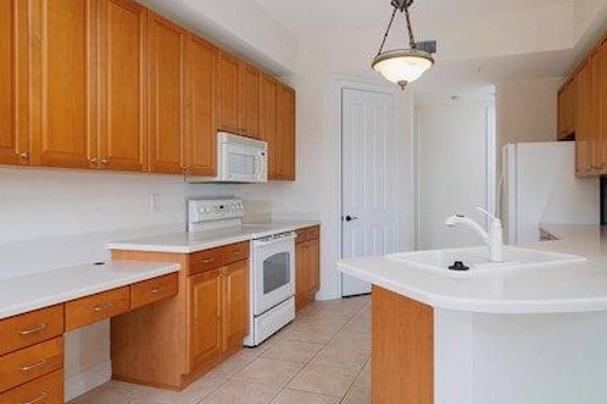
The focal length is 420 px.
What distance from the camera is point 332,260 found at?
176 inches

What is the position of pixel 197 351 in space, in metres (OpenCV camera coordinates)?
(-0.64, 0.91, 2.64)

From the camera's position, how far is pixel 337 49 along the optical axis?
14.2ft

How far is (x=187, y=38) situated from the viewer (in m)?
2.89

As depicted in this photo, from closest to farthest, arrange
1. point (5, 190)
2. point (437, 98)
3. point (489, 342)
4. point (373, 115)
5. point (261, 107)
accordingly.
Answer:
point (489, 342) < point (5, 190) < point (261, 107) < point (373, 115) < point (437, 98)

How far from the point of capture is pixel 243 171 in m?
3.51

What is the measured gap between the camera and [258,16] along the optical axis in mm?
3681

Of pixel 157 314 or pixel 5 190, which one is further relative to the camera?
pixel 157 314

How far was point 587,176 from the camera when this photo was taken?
326cm

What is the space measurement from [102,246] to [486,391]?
87.1 inches

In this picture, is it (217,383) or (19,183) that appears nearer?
(19,183)

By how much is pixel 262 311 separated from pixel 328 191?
5.18 ft

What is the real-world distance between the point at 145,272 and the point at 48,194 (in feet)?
2.16

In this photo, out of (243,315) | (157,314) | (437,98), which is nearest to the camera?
(157,314)

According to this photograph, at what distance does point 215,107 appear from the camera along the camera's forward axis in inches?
126

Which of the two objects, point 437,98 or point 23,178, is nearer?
point 23,178

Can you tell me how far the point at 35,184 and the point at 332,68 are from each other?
3.02m

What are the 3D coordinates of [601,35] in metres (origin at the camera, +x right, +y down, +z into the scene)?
(2.23, -1.25, 3.02)

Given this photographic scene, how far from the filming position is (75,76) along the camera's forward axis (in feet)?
6.81

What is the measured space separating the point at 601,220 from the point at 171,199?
364 centimetres

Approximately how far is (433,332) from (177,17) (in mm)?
2729

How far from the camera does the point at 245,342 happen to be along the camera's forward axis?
326cm

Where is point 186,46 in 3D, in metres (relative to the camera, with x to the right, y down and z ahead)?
(-0.80, -1.06, 2.87)
